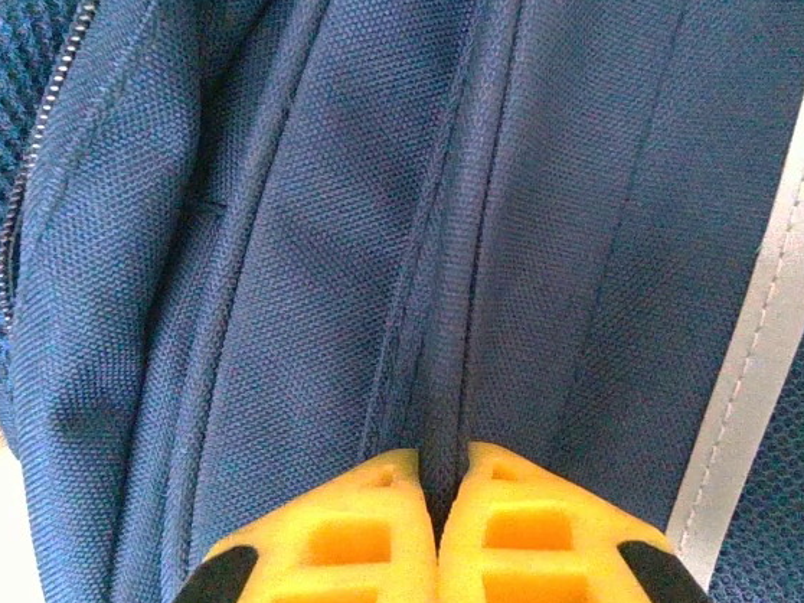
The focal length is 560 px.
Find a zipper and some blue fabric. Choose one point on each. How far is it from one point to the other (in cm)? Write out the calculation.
Zipper: pixel (82, 19), depth ~ 10.3 cm
Blue fabric: pixel (383, 183), depth ~ 10.2 cm
Offset in the image plane ~ 6.4 cm
Depth offset = 10.3 - 10.2 = 0.1 cm
Distance = sqrt(offset in the image plane**2 + depth offset**2) = sqrt(6.4**2 + 0.1**2) = 6.4 cm
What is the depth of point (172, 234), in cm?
10.8
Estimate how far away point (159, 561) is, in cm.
11.0
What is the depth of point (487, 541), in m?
0.070
